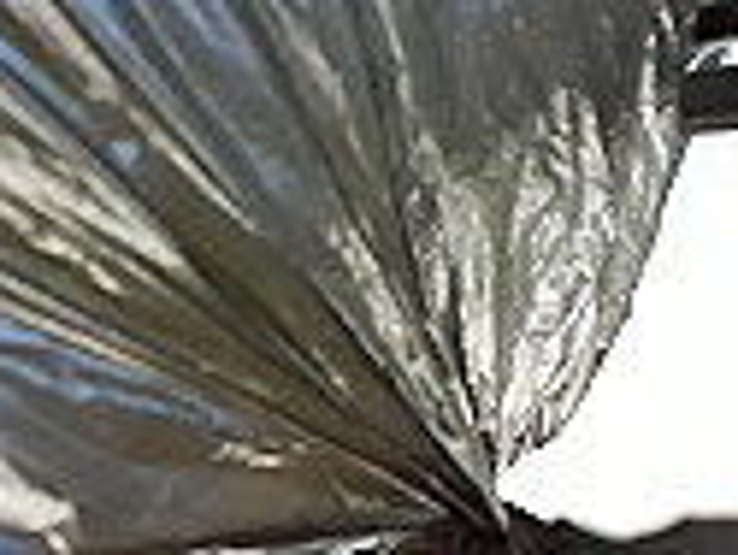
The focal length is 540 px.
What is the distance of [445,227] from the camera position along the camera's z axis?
0.133 metres

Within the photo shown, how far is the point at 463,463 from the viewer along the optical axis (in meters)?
0.128

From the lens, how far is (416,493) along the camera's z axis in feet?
0.420

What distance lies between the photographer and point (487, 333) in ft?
0.446

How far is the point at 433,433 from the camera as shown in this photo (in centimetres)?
12.8

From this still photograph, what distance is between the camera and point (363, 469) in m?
0.127

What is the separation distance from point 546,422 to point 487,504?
0.036 m

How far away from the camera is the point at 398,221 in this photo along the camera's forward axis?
129mm

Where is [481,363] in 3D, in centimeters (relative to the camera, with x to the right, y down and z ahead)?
(2.8, 2.2, 13.5)

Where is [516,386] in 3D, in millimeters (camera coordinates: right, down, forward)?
(39, 29, 142)

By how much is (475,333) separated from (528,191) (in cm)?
4.1

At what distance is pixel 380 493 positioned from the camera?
128mm

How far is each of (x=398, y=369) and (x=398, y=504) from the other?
0.033 m

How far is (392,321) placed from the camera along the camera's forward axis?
0.128 m

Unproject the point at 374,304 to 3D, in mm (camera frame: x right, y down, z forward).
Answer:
(1, 6, 127)

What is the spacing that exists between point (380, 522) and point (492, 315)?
5.8 centimetres
